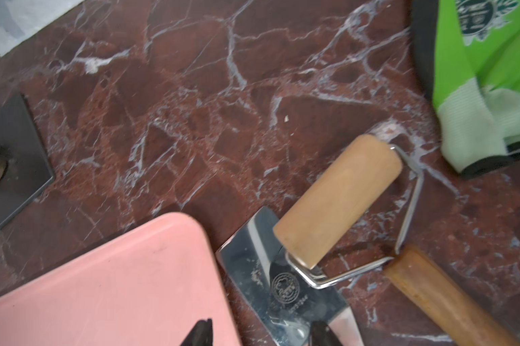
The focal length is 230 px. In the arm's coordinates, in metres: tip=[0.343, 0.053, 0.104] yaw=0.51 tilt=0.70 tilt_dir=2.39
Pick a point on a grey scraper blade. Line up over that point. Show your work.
Grey scraper blade: at (285, 303)
Where the gripper would land: (288, 291)
Error right in the image ≈ -0.003 m
Error up in the image ≈ -0.009 m
Image right, in the arm's axes = (cos(yaw), sin(yaw)) = (cos(0.51), sin(0.51)) = (0.873, 0.488)
Image up, in the arm's axes = (-sin(yaw), cos(yaw)) = (-0.488, 0.873)
Move = error right * image right + error up * image up = -0.003 * (0.873, 0.488) + (-0.009) * (-0.488, 0.873) = (0.002, -0.009) m
Goal = tip + move = (0.343, 0.053) + (0.002, -0.009) = (0.345, 0.044) m
Length of the move = sqrt(0.002^2 + (-0.009)^2) = 0.009 m
Lined up before the move (within 0.02 m)? 0.009 < 0.02, so yes
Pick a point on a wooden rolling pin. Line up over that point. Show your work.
Wooden rolling pin: at (366, 168)
Where the gripper would land: (288, 291)
Error right in the image ≈ 0.058 m
Error up in the image ≈ 0.081 m
Image right, in the arm's axes = (cos(yaw), sin(yaw)) = (cos(0.51), sin(0.51)) = (0.873, 0.488)
Image up, in the arm's axes = (-sin(yaw), cos(yaw)) = (-0.488, 0.873)
Move = error right * image right + error up * image up = 0.058 * (0.873, 0.488) + 0.081 * (-0.488, 0.873) = (0.011, 0.099) m
Goal = tip + move = (0.343, 0.053) + (0.011, 0.099) = (0.354, 0.152) m
Length of the move = sqrt(0.011^2 + 0.099^2) = 0.100 m
Lined up before the move (within 0.02 m)? 0.100 >= 0.02, so no
